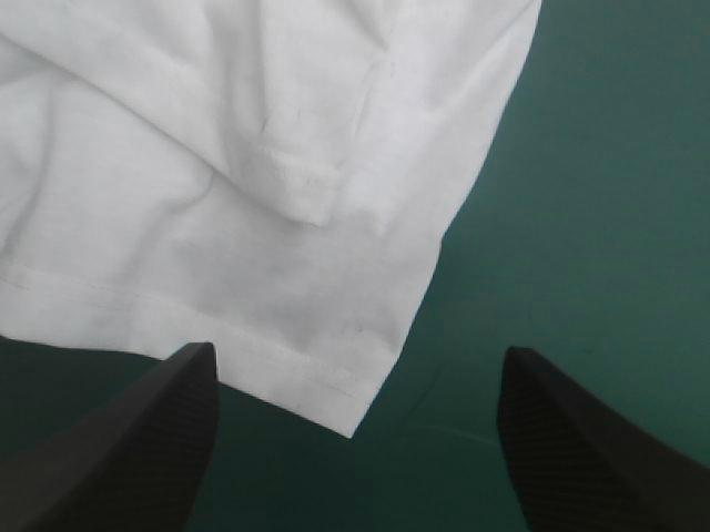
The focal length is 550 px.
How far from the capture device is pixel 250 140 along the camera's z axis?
0.603 ft

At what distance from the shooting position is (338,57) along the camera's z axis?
18.6 centimetres

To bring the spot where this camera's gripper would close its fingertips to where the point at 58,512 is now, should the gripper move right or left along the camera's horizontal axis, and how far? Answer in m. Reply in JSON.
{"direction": "left", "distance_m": 0.034}

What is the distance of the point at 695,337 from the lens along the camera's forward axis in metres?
0.208

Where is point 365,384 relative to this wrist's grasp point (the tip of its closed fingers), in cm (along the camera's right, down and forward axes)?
(0.3, 2.2, 8.3)

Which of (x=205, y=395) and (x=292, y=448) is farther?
(x=292, y=448)

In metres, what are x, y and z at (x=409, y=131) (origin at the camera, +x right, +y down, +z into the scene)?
(0.020, -0.039, 0.194)

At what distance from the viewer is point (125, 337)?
0.200 m

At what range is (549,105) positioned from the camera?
0.197 m

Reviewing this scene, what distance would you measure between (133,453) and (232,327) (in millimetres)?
124

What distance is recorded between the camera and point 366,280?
7.92 inches

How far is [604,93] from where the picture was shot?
0.196m

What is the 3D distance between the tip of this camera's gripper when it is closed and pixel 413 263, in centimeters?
8.5

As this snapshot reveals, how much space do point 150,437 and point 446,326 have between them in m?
0.137

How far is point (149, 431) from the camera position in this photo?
0.086 m

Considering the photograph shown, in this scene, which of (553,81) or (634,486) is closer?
(634,486)

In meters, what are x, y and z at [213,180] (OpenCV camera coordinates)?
(-0.050, -0.022, 0.197)

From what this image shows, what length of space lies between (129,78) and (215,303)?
8.3cm

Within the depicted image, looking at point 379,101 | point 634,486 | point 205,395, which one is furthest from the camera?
point 379,101

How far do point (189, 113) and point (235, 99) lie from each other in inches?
0.67

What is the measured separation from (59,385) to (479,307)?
0.518ft

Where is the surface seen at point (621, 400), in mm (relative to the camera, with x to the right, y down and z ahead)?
(102, 61, 212)

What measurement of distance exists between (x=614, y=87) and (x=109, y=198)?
0.183 meters

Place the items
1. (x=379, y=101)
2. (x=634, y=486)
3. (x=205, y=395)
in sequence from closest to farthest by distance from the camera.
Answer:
(x=634, y=486), (x=205, y=395), (x=379, y=101)

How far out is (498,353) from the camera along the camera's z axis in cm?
20.7

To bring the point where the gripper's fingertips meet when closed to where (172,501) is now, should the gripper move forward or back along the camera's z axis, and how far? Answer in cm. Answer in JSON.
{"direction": "back", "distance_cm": 2.5}
